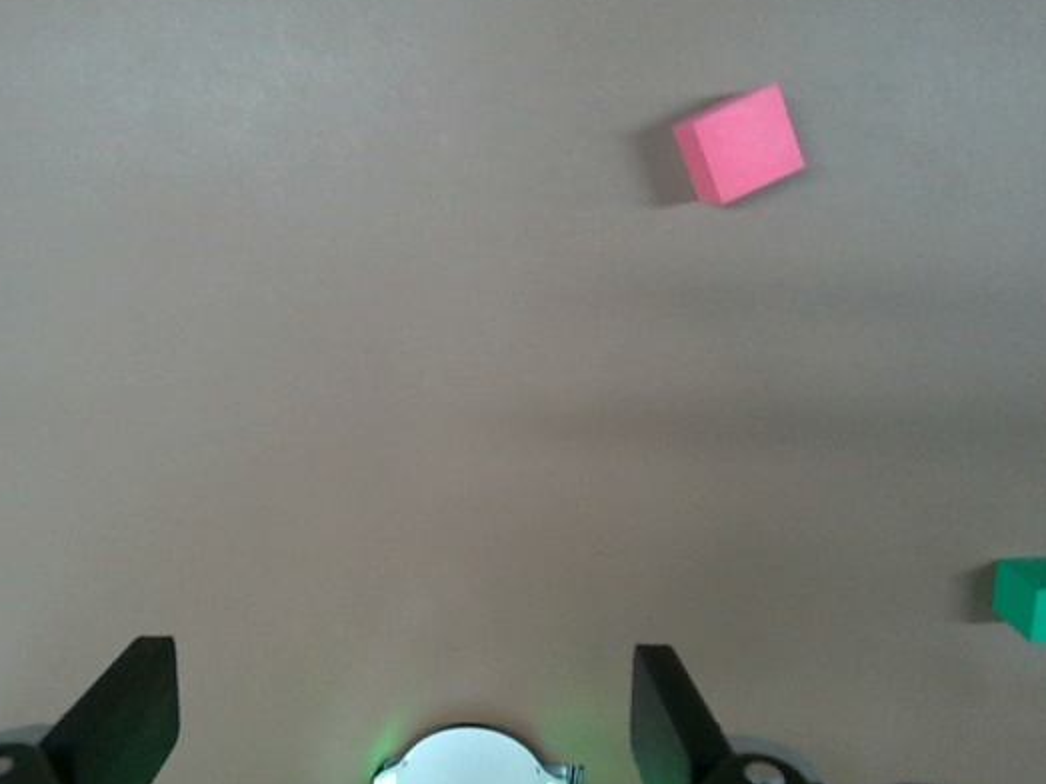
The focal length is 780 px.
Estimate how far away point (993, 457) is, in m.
0.632
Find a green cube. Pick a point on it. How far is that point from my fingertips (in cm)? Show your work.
Where the fingertips would meet: pixel (405, 687), depth ≈ 16.4 cm
Green cube: pixel (1041, 591), depth ≈ 61.3 cm
Forward = object depth - fingertip depth = 61.3 - 16.4 = 44.9 cm
Right of the fingertips ≈ 47.8 cm
Down from the fingertips ≈ 9.5 cm
Total distance = √(forward² + right² + down²) = √(44.9² + 47.8² + 9.5²) = 66.3 cm
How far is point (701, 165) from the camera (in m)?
0.538
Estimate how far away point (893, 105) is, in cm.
56.1
